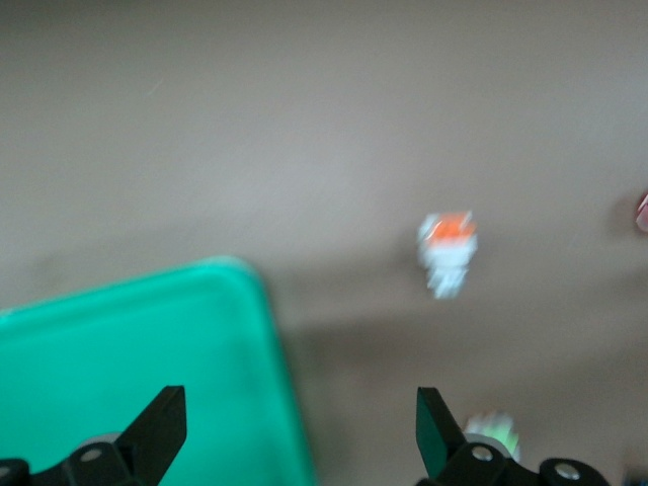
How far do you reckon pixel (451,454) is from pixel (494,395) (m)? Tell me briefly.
Around 0.293 m, point to point.
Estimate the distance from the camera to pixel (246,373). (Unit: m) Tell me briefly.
Roughly 0.357 m from the viewpoint.
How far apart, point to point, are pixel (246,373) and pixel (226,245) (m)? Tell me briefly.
Approximately 0.118 m.
